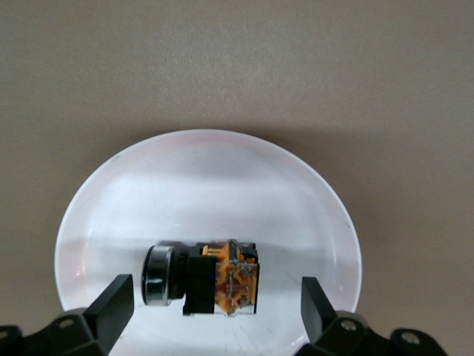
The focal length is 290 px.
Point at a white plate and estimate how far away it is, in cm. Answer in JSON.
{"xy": [196, 185], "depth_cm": 17.5}
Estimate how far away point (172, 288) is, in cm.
16.4
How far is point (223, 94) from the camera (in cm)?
16.5
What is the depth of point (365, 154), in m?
0.172
